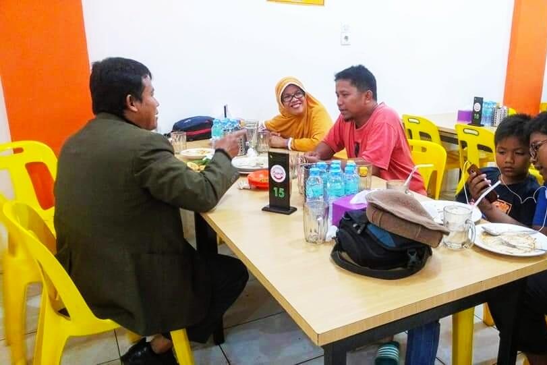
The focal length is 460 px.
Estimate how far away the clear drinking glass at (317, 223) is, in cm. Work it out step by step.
Endpoints: (315, 198), (315, 243)
True size: about 12.7 cm
Size in the image = 243 - 198 = 45 px
Depth = focal length * true size / size in the image = 460 * 12.7 / 45 = 129.8 cm
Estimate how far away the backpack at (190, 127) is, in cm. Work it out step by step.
Endpoints: (170, 131), (212, 126)
True size: about 28.7 cm
Size in the image = sqrt((212 - 170)^2 + (131 - 126)^2) = 42 px
Depth = focal length * true size / size in the image = 460 * 28.7 / 42 = 314.3 cm
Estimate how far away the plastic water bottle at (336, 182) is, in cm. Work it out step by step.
Endpoints: (332, 163), (332, 201)
True size: about 13.5 cm
Size in the image = 201 - 163 = 38 px
Depth = focal length * true size / size in the image = 460 * 13.5 / 38 = 163.4 cm
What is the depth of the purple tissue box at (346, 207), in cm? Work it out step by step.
Endpoints: (332, 224), (364, 203)
True size: about 11.7 cm
Size in the image = sqrt((364 - 332)^2 + (224 - 203)^2) = 38 px
Depth = focal length * true size / size in the image = 460 * 11.7 / 38 = 141.6 cm
